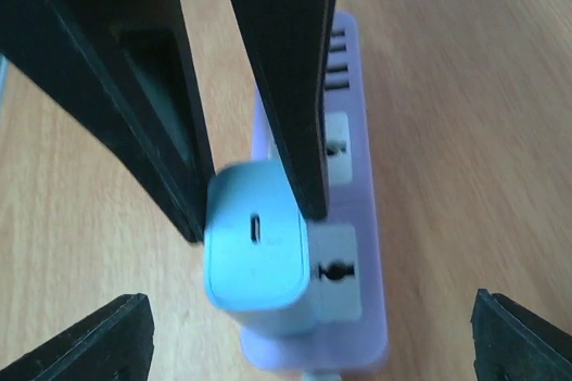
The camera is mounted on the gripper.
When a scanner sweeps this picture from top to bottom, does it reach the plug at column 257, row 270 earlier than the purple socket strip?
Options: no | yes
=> yes
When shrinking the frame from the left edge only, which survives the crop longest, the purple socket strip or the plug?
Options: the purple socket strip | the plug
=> the purple socket strip
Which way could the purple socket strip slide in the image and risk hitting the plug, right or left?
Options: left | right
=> left
